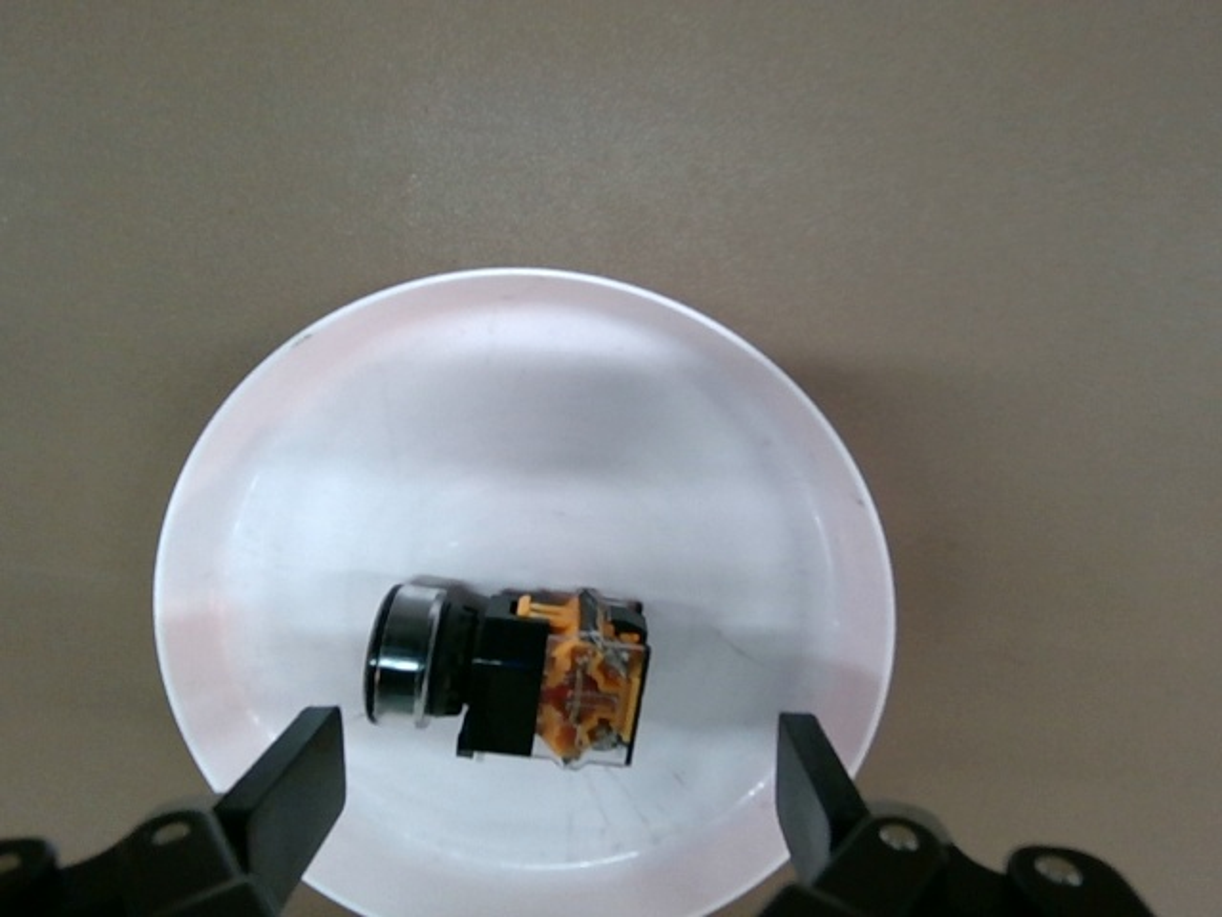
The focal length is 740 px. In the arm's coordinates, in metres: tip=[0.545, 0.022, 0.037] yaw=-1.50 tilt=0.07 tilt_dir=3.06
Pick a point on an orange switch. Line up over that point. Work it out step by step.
Orange switch: at (506, 675)
Spot straight below the gripper: (570, 701)
Error right in the picture ≈ -0.014 m
Error up in the picture ≈ 0.008 m
Picture right, in the arm's axes = (cos(yaw), sin(yaw)) = (cos(-1.50), sin(-1.50)) = (0.071, -0.997)
Picture up, in the arm's axes = (-sin(yaw), cos(yaw)) = (0.997, 0.071)
Move = error right × picture right + error up × picture up = -0.014 × (0.071, -0.997) + 0.008 × (0.997, 0.071) = (0.007, 0.015) m
New position = tip + move = (0.545, 0.022) + (0.007, 0.015) = (0.552, 0.037) m
Distance to move = √(0.007² + 0.015²) = 0.017 m
Already lined up (within 0.02 m)? 0.017 < 0.02, so yes
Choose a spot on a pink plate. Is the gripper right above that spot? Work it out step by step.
Pink plate: at (514, 381)
Spot straight below the gripper: (570, 701)
Error right in the picture ≈ -0.014 m
Error up in the picture ≈ 0.075 m
Picture right, in the arm's axes = (cos(yaw), sin(yaw)) = (cos(-1.50), sin(-1.50)) = (0.071, -0.997)
Picture up, in the arm's axes = (-sin(yaw), cos(yaw)) = (0.997, 0.071)
Move = error right × picture right + error up × picture up = -0.014 × (0.071, -0.997) + 0.075 × (0.997, 0.071) = (0.074, 0.019) m
New position = tip + move = (0.545, 0.022) + (0.074, 0.019) = (0.619, 0.041) m
Distance to move = √(0.074² + 0.019²) = 0.076 m
Lined up (within 0.02 m)? 0.076 ≥ 0.02, so no
